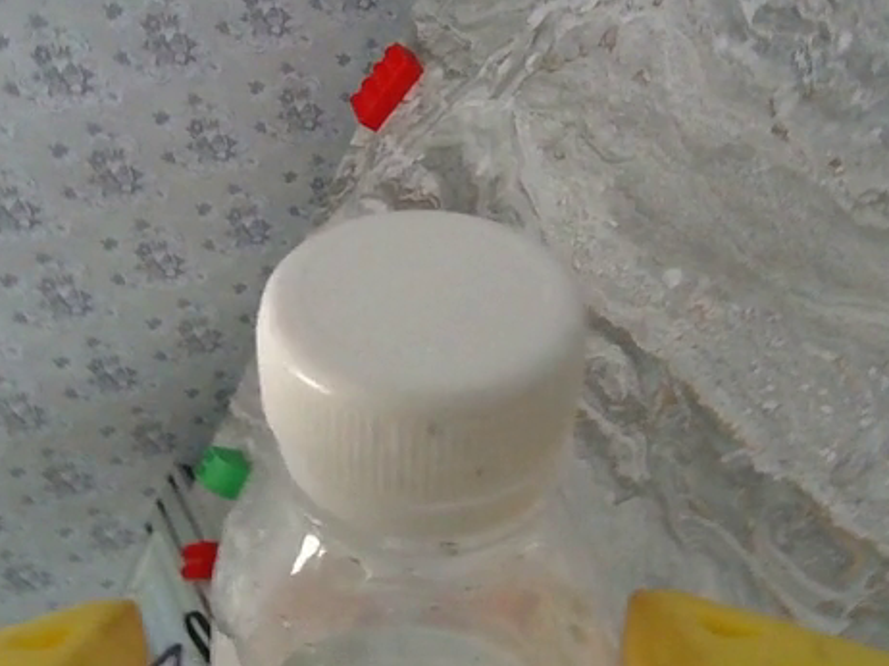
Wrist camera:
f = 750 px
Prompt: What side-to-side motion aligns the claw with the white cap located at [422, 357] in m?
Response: 0.004 meters to the right

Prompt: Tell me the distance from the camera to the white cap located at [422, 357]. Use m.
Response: 0.076 meters

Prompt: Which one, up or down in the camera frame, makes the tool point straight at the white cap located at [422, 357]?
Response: Up

